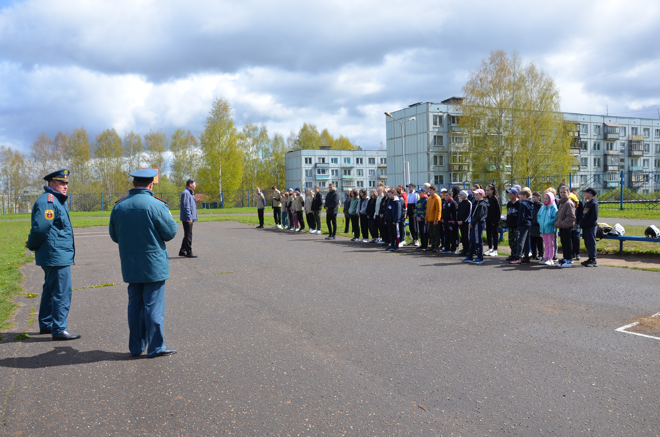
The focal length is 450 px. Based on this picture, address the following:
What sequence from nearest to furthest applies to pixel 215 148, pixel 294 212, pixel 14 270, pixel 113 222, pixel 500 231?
pixel 113 222
pixel 14 270
pixel 500 231
pixel 294 212
pixel 215 148

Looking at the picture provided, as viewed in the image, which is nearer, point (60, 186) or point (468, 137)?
point (60, 186)

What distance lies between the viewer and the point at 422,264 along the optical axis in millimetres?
10547

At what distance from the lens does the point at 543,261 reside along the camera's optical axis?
402 inches

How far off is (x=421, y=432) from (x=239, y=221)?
25160 millimetres

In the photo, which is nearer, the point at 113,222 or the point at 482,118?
the point at 113,222

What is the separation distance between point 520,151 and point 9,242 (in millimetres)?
38182

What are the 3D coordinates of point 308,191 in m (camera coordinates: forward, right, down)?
(18.88, -0.90, -1.15)

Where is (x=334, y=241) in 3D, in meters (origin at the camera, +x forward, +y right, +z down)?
(15.62, 0.17, 0.81)

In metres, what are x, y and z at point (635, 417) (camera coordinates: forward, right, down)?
(3.37, 2.28, 1.49)

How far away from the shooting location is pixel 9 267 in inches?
414

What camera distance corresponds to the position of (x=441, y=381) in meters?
4.05

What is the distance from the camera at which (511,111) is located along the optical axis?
4134 centimetres

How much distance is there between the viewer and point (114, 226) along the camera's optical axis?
15.9ft

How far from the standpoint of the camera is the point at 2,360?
4727mm

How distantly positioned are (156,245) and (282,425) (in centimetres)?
241

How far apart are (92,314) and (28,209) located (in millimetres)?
50139

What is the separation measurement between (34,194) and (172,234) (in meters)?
59.7

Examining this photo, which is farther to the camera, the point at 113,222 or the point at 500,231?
the point at 500,231

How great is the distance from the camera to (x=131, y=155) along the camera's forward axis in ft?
220

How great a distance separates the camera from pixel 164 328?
5797 millimetres

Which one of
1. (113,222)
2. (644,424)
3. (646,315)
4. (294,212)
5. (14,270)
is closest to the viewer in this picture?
(644,424)

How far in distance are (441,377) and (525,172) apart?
39.8m
